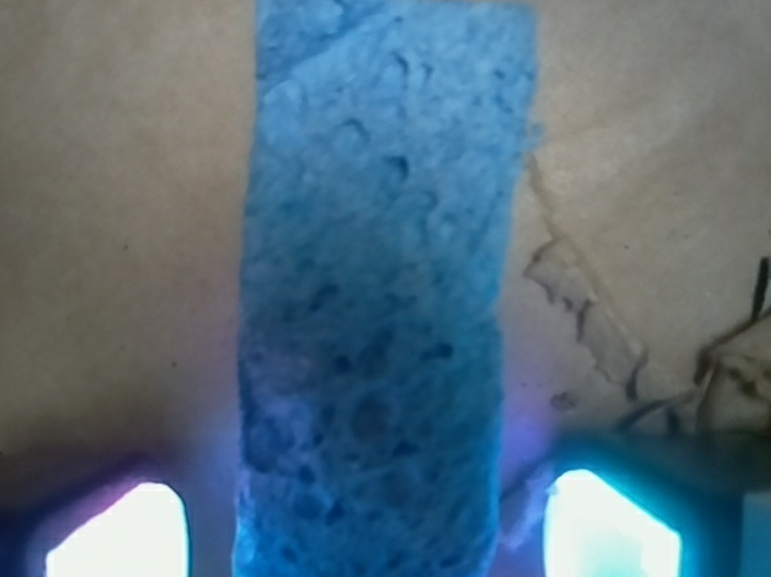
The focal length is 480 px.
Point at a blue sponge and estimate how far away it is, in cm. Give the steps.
Pixel: (392, 134)
Endpoints: (241, 300), (495, 315)
Size in pixels = sqrt((495 - 241)^2 + (315 - 300)^2) = 254 px
True size: about 3.3 cm
Distance = focal length * true size / size in pixels = 480 * 3.3 / 254 = 6.2 cm
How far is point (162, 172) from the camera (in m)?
0.062
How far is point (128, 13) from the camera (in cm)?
6.0
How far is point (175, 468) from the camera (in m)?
0.067
